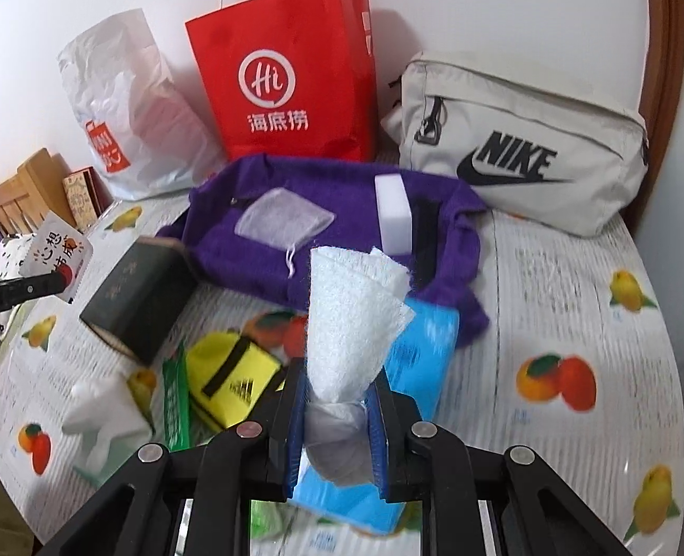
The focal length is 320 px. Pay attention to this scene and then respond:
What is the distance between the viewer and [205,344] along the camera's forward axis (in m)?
0.252

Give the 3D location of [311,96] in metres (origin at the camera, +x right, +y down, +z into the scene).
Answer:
(-0.038, -0.231, 0.365)

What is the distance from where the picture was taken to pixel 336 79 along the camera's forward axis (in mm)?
341

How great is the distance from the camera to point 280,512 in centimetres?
18.1

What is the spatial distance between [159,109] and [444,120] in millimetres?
404

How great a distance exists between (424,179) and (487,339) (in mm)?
212

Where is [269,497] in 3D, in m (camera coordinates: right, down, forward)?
(-0.017, 0.051, 0.061)

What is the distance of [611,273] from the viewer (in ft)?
0.946

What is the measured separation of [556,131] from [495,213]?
134 mm

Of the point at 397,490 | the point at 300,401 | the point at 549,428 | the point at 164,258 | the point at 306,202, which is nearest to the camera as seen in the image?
the point at 397,490

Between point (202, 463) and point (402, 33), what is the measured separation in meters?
0.534

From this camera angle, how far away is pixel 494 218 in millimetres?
362

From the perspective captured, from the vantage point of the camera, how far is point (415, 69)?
13.71 inches

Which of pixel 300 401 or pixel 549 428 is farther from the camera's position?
pixel 549 428

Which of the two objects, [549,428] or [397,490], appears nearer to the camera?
[397,490]

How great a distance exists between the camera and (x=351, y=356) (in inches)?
3.85

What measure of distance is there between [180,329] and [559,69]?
0.636m

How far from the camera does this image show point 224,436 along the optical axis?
69 millimetres

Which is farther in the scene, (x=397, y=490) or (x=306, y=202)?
(x=306, y=202)

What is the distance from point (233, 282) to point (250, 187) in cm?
19.1

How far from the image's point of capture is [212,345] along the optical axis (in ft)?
0.829

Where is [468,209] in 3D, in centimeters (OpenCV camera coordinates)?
(13.3, -7.3, 31.9)

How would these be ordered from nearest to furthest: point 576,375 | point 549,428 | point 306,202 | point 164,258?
point 549,428 → point 576,375 → point 164,258 → point 306,202
